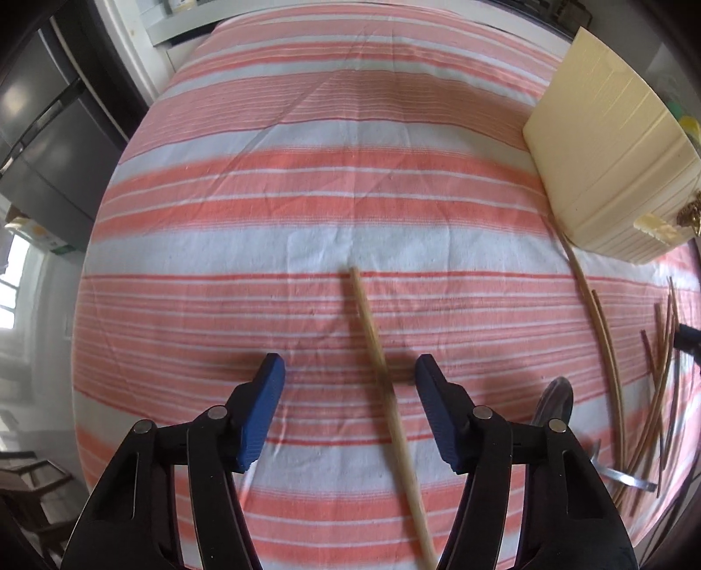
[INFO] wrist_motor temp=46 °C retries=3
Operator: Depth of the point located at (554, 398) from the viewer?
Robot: approx. 4.2 inches
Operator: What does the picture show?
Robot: A black two-fingered gripper is over a table with a striped red and white cloth, where a thin wooden stick lies between its fingers.
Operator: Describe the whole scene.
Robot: A table is covered with a red, pink and white striped cloth, and a pale wooden stick lies on it between two dark gripper fingers. On the right are a cream-coloured container, more thin sticks and some shiny metal cutlery. A grey appliance or cabinet with a handle stands beyond the table on the left.
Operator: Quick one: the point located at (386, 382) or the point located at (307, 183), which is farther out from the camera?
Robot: the point located at (307, 183)
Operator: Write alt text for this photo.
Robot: A gripper above a thin wooden stick on a striped tablecloth.
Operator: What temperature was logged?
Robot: The logged temperature was 46 °C.
